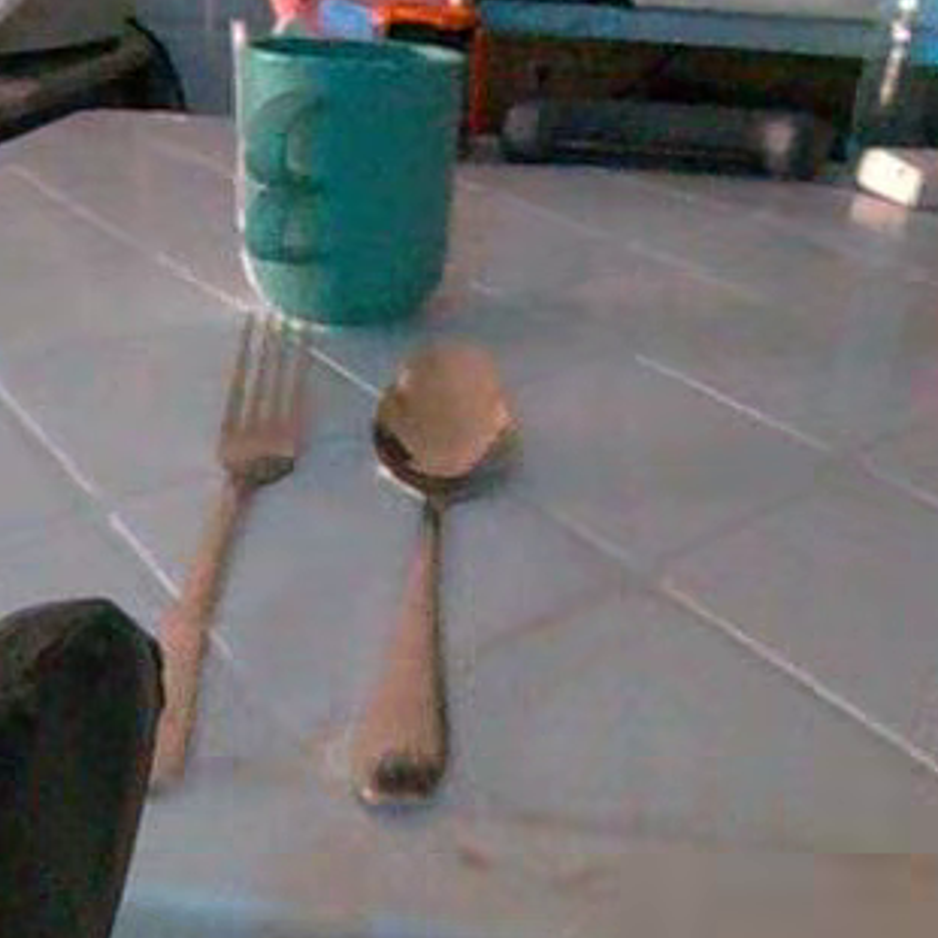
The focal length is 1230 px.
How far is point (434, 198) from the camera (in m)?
0.426
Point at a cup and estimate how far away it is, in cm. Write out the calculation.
Pixel: (349, 125)
Endpoints: (240, 180), (452, 180)
Size in the image = 452 - 240 = 212 px
Physical size ≈ 7.3 cm
Depth = focal length × physical size / size in the image = 1230 × 7.3 / 212 = 42.4 cm
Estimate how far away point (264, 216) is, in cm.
42.7
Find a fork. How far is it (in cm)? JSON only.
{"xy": [261, 428], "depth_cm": 35.3}
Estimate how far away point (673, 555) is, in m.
0.311
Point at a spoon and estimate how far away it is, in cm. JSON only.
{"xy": [443, 422], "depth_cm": 34.1}
